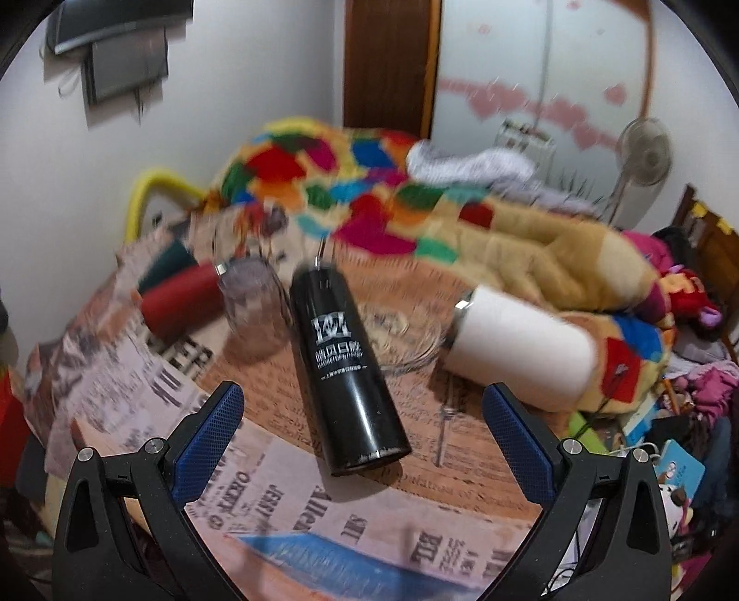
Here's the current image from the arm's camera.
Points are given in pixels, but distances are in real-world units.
[INFO] pixel (464, 447)–pixel (318, 448) distance: 127 mm
[INFO] distance from camera to pixel (318, 448): 220 mm
[INFO] camera depth of pixel (331, 319): 232 mm
[INFO] sensor-to-pixel (205, 142) distance: 1217 mm
[INFO] farthest of pixel (324, 319) and pixel (169, 455): pixel (324, 319)
[INFO] viewer distance to pixel (464, 447): 216 mm
[INFO] distance camera to pixel (241, 211): 573 mm
[INFO] pixel (241, 211) / pixel (324, 319) distance: 469 mm
